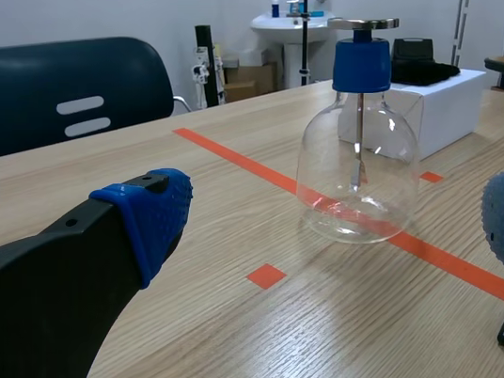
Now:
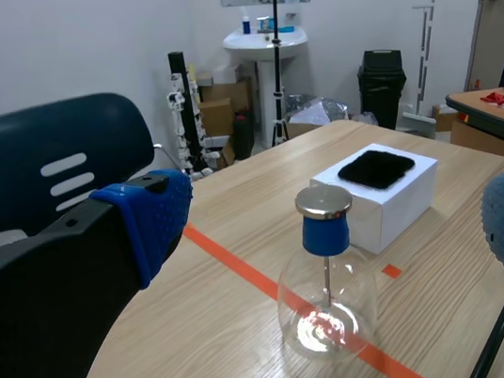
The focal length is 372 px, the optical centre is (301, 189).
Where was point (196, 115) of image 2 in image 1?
[219, 92]
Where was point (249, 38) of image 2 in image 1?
[278, 20]
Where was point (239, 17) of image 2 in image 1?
[268, 0]
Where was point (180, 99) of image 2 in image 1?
[204, 72]
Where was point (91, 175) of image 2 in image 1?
[107, 120]
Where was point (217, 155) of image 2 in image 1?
hidden
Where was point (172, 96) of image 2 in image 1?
[197, 68]
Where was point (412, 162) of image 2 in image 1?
[457, 70]
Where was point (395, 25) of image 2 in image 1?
[427, 13]
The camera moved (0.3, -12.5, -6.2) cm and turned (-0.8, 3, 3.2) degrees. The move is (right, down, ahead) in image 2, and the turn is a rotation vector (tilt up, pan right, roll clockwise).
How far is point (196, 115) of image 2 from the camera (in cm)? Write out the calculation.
Same point in image 1: (219, 92)
Lens distortion: small
Without the rotation = (219, 92) rotated by (0.8, -3, -3.2) degrees = (192, 90)
Disparity in y = 90 - 115 = -25 px
Pixels from centre = 90 - 189 = -99 px
Depth = (focal length * move down - pixels from centre * move ahead) / disparity = (372 * (-12.5) - (-99) * (-6.2)) / (-25) = (-4650 - 613.8) / (-25) = -5263.8 / (-25) = 210.6 cm
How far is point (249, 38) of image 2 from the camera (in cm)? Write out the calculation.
Same point in image 1: (278, 20)
Lens distortion: small
Without the rotation = (278, 20) rotated by (0.8, -3, -3.2) degrees = (248, 15)
Disparity in y = 15 - 38 = -23 px
Pixels from centre = 15 - 189 = -174 px
Depth = (focal length * move down - pixels from centre * move ahead) / disparity = (372 * (-12.5) - (-174) * (-6.2)) / (-23) = (-4650 - 1078.8) / (-23) = -5728.8 / (-23) = 249.1 cm
